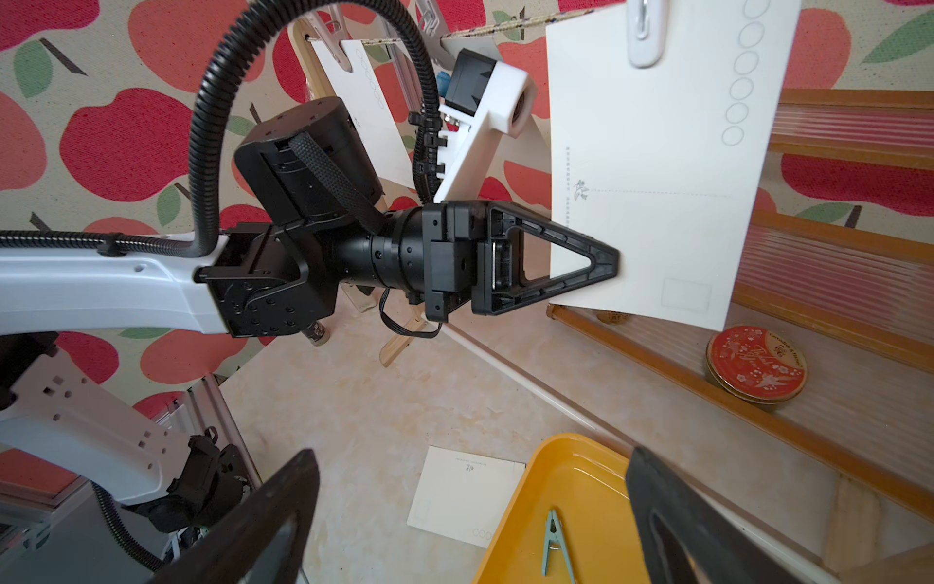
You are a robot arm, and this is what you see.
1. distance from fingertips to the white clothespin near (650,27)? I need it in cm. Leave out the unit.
18.0
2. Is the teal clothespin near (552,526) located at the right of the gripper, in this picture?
yes
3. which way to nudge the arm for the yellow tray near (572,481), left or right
right
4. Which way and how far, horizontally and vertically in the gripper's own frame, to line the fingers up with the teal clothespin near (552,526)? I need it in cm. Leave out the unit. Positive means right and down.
(9.6, 32.2)
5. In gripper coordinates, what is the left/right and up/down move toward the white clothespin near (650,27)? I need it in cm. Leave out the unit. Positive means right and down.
(7.8, -11.7)
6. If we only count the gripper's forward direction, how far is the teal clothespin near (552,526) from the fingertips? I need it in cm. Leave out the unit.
16.2
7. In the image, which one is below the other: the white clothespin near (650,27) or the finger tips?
the finger tips
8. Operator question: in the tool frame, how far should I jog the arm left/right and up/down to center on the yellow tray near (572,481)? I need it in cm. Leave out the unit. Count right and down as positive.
(12.6, 30.0)
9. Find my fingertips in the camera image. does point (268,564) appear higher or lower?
lower
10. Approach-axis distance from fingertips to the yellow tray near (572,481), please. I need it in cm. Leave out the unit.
19.9
